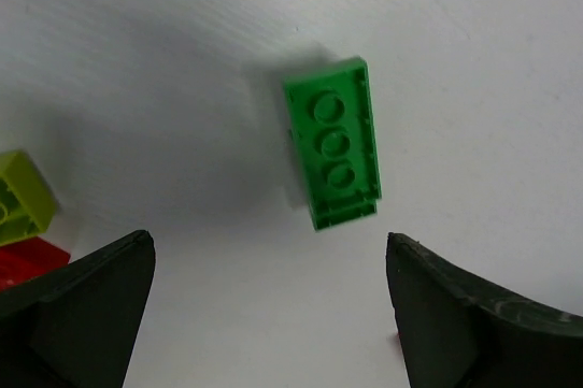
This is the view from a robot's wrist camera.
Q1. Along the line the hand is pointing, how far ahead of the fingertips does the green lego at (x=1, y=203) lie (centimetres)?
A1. 2.1 centimetres

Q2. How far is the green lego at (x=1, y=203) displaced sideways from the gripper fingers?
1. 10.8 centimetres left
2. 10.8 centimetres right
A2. 1

